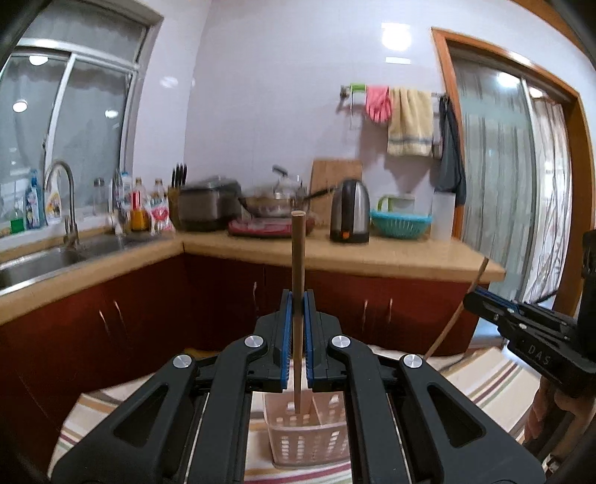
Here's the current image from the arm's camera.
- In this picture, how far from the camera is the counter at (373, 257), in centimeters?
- Depth: 64.8 cm.
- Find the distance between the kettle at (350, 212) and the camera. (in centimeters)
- Roughly 75.4 cm from the viewpoint.
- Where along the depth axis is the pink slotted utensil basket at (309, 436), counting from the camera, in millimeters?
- About 180 mm from the camera.
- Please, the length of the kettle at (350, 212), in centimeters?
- Approximately 21.9 cm.
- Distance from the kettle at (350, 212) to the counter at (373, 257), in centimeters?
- approx 18.3 cm
